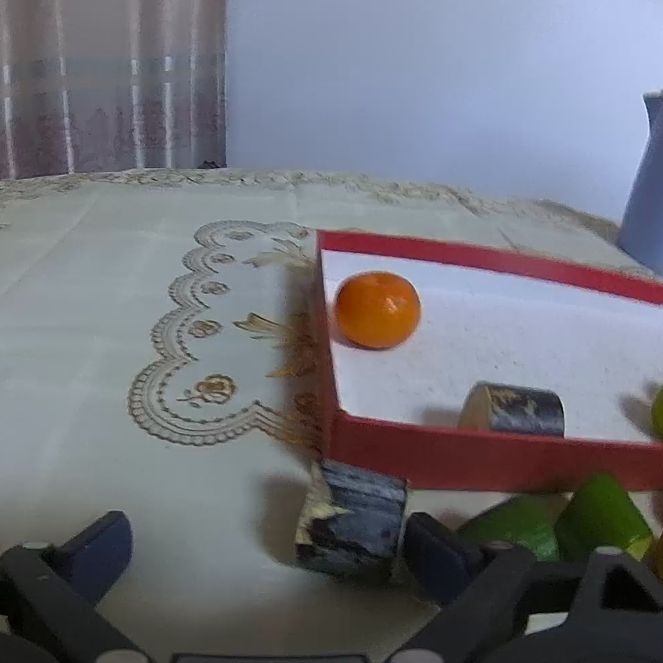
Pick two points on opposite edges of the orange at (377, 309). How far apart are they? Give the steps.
Physical size: about 3.9 cm
Endpoints: (377, 271), (377, 348)
Apparent size = 348 - 271 = 77 px
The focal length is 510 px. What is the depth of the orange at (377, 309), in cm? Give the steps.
Distance from the camera = focal length * physical size / apparent size = 510 * 3.9 / 77 = 25.8 cm
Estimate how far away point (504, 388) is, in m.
0.180
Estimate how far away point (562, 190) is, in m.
0.948
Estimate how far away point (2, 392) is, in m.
0.216
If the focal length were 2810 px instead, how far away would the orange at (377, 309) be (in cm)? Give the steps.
Distance from the camera = focal length * physical size / apparent size = 2810 * 3.9 / 77 = 142.3 cm
